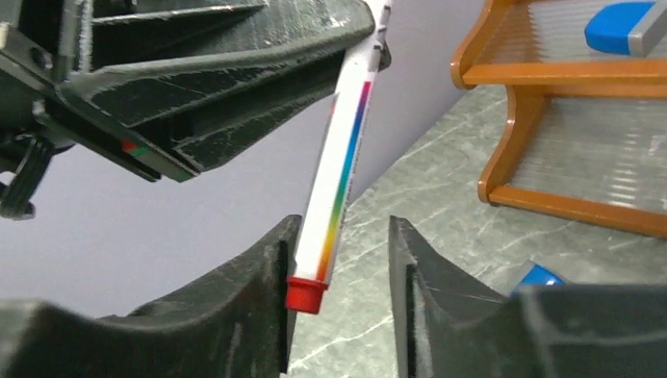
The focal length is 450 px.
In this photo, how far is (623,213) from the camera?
0.399m

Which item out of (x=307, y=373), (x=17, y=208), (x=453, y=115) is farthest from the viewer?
(x=453, y=115)

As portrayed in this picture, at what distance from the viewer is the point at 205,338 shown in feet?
0.238

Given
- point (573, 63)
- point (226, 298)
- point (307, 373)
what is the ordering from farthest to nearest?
point (307, 373)
point (573, 63)
point (226, 298)

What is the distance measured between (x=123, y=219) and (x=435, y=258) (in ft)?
1.645

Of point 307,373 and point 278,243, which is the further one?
point 307,373

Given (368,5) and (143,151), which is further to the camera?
(143,151)

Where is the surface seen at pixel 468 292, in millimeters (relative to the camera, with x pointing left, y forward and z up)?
(-26, 84, -19)

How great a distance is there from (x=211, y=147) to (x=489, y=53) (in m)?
0.354

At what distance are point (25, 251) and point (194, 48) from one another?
1.538 feet

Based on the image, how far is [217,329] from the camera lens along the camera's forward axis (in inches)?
3.09

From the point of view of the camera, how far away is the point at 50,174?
1.574ft

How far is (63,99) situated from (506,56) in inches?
15.31

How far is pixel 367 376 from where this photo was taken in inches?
18.06

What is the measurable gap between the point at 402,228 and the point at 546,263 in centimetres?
35.5

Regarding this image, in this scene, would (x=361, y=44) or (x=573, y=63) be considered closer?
(x=361, y=44)

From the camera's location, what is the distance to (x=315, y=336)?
1.726 feet

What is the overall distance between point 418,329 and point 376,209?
0.522 m

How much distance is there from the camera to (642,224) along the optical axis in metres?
0.385

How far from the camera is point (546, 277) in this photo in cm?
39.7

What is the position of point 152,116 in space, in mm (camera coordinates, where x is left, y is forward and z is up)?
(54, 137, 22)

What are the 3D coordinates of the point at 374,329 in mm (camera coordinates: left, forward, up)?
(-45, 490, -151)

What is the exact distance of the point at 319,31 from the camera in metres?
0.130
